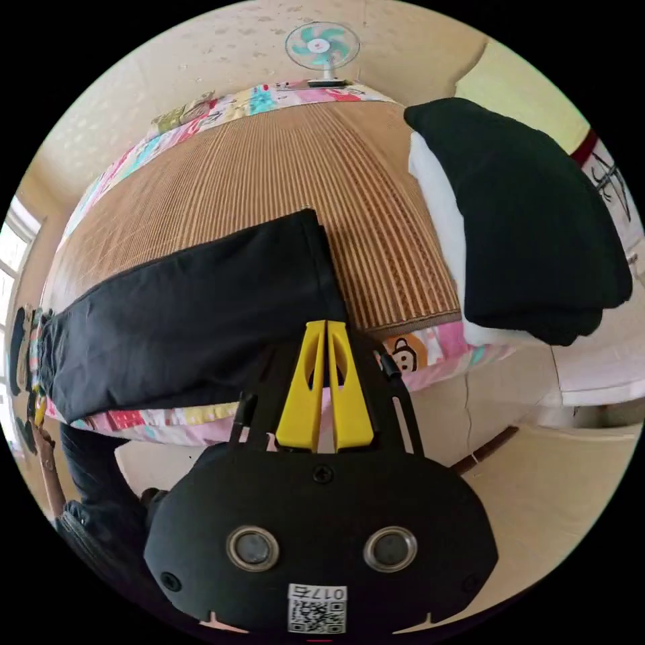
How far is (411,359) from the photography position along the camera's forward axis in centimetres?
16.4

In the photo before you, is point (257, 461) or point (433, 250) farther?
point (433, 250)

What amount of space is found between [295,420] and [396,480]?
0.040 meters

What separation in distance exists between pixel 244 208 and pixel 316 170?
124 millimetres

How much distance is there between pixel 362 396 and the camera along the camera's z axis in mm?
73

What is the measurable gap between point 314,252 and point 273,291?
0.179 feet

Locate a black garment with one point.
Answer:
(531, 222)

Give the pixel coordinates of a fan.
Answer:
(320, 48)

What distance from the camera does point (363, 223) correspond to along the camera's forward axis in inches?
7.68

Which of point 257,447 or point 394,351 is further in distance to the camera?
point 394,351

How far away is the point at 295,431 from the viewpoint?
0.060 meters

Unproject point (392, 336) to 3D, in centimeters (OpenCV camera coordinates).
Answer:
(6.5, 0.7, 16.7)

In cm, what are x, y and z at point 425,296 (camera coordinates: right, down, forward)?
(10.4, -3.3, 17.3)

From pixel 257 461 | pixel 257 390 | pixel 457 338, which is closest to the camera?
pixel 257 461

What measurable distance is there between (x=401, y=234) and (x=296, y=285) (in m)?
0.135

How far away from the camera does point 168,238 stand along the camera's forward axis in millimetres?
220

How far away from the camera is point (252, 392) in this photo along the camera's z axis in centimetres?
7.3

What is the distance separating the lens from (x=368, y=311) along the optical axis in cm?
17.4

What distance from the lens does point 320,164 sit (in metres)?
0.229
